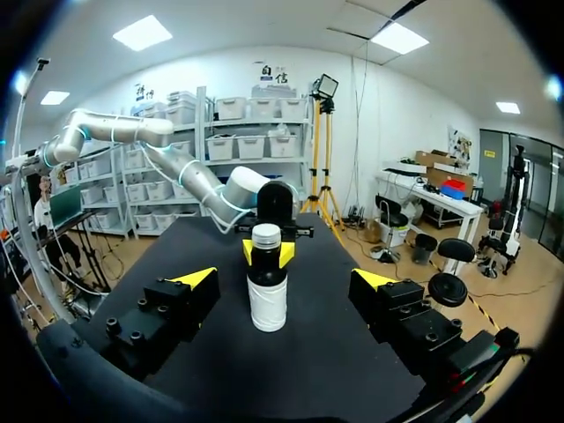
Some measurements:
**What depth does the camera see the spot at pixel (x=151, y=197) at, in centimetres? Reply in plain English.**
The distance between the lens and the spot at pixel (x=151, y=197) is 172.6 centimetres.

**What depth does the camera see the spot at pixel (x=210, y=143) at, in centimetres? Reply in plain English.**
The distance between the lens and the spot at pixel (x=210, y=143) is 166.9 centimetres.

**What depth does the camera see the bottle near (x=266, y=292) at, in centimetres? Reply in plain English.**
The distance between the lens and the bottle near (x=266, y=292) is 25.1 centimetres.

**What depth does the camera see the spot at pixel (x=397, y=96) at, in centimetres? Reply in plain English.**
The distance between the lens and the spot at pixel (x=397, y=96) is 201.0 centimetres.

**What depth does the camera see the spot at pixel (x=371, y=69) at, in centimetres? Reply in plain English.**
The distance between the lens and the spot at pixel (x=371, y=69) is 187.6 centimetres.

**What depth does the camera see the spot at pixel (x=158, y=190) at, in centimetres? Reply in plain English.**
The distance between the lens and the spot at pixel (x=158, y=190) is 170.6 centimetres.

